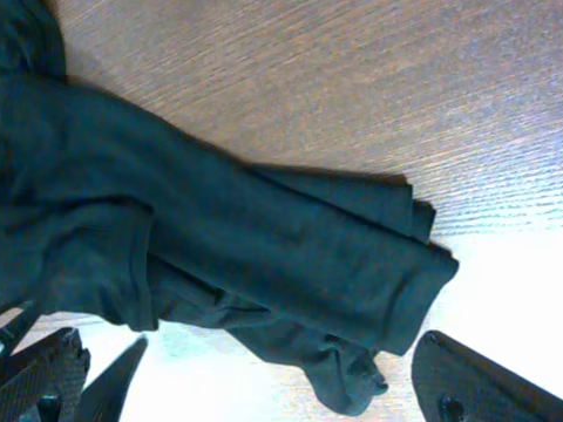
the black garment at (73, 203) axial distance ahead of gripper = 270 millimeters
the black garment at (73, 203) left/right of gripper = Left
